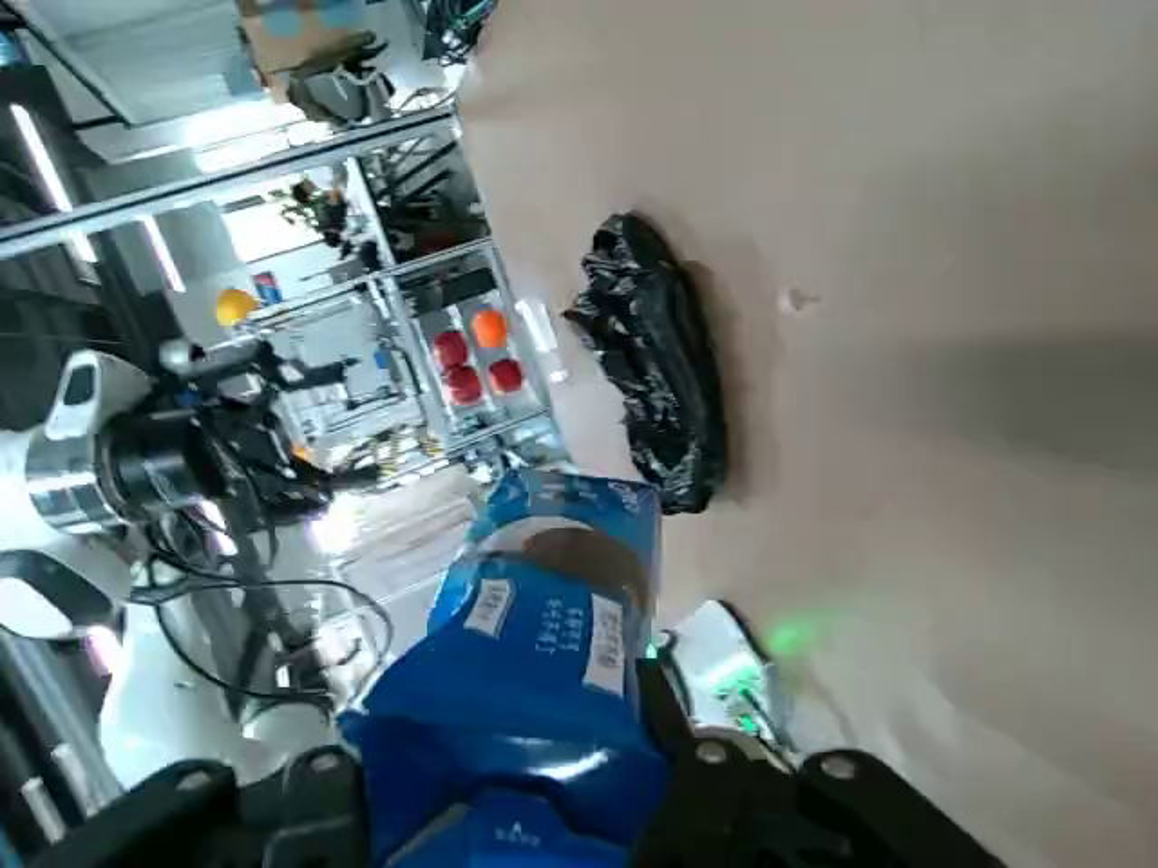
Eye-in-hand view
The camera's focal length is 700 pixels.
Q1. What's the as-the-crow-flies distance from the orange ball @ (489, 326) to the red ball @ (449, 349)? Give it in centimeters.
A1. 10.2 cm.

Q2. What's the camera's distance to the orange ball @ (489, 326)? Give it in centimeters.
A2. 138.2 cm.

